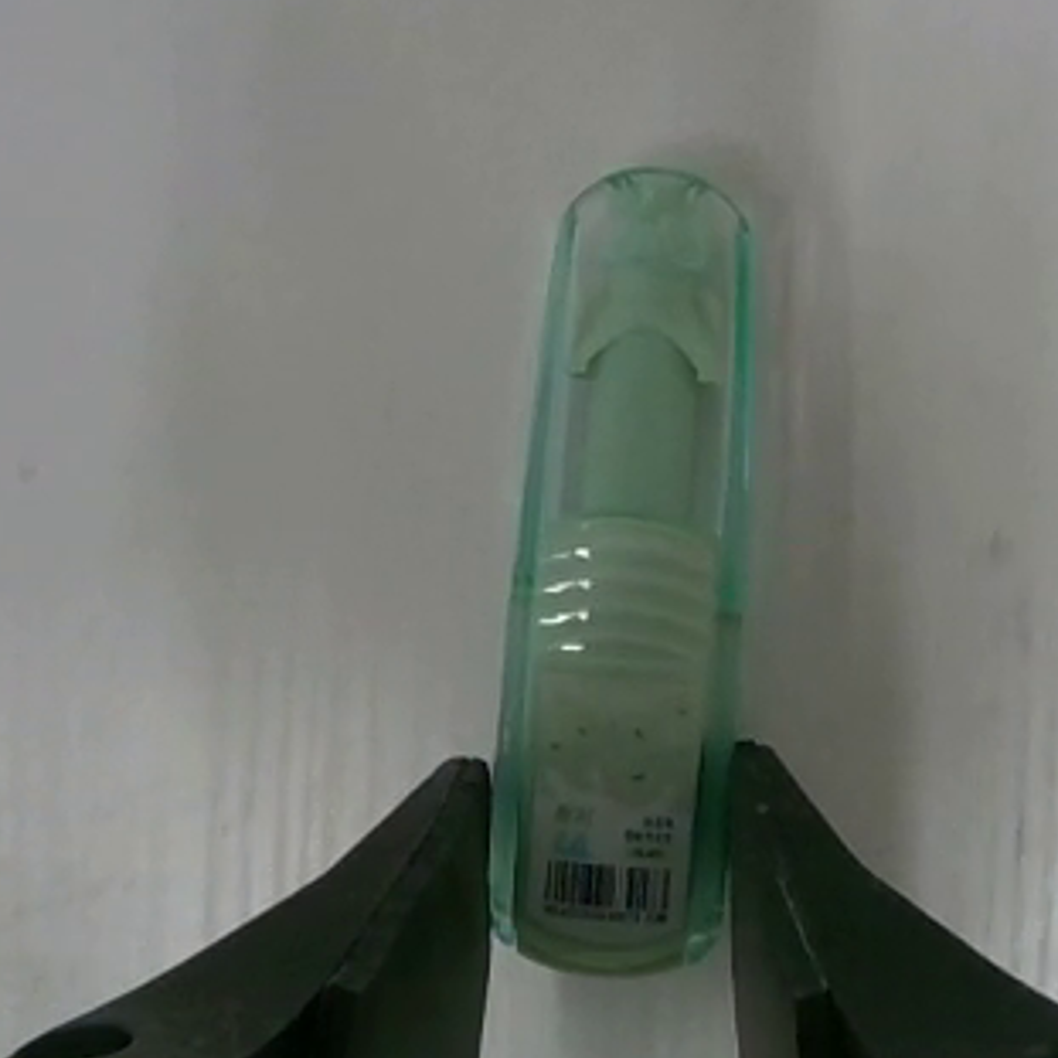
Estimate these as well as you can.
Before I do anything, I need to know how wide the translucent green tube at pixel [627, 597] is. Use mm. Roughly is fine.

24

What is the length of the translucent green tube at pixel [627, 597] at its widest or tallest, whichever is longer, in mm? Roughly is fine.

83

Depth reading at the translucent green tube at pixel [627, 597], in mm? Roughly is fine.

135

